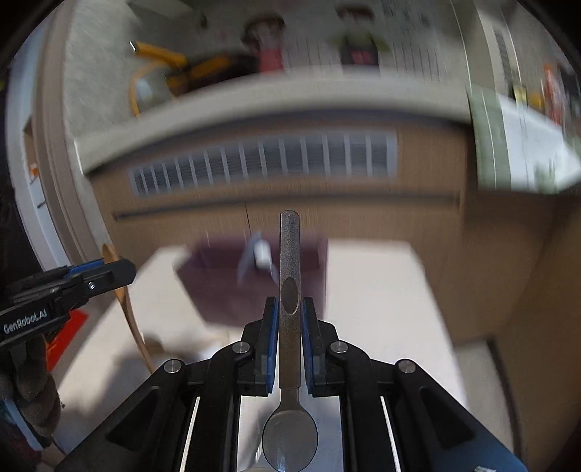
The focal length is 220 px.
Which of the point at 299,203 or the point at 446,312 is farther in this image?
the point at 446,312

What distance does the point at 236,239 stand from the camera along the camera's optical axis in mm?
306

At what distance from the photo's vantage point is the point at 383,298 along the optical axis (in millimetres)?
317

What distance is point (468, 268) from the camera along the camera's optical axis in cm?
42.2

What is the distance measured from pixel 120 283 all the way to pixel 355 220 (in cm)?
39.3

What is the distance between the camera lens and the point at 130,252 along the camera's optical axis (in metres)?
0.570

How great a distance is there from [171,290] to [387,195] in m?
0.451

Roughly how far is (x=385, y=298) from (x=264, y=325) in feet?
0.908

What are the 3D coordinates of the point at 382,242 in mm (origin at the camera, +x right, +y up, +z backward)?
(191, 8, -431)

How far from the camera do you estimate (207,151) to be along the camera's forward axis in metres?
0.384

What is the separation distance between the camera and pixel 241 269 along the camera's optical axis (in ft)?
0.981

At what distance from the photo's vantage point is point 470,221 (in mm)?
366

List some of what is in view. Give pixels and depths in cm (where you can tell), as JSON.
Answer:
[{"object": "white table", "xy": [382, 291], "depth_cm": 33.1}, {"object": "purple utensil bin", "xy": [225, 291], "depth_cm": 24.7}, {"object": "green cloth", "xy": [508, 145]}, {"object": "grey metal spoon", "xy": [289, 275], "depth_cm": 12.0}]

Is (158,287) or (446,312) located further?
(446,312)

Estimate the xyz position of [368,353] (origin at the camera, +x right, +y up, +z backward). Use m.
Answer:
(0.098, -0.132, -0.243)

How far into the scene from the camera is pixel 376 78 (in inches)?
10.03

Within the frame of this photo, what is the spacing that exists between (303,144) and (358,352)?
0.356 m

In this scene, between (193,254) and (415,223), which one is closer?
(193,254)
